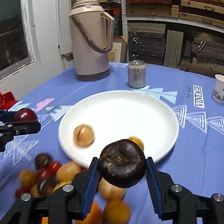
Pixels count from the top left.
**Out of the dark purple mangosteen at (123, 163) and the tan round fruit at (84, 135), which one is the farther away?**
the tan round fruit

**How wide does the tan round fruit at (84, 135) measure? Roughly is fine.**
4 cm

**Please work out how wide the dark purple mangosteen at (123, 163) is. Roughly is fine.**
4 cm

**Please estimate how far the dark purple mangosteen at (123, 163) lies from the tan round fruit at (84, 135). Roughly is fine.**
18 cm

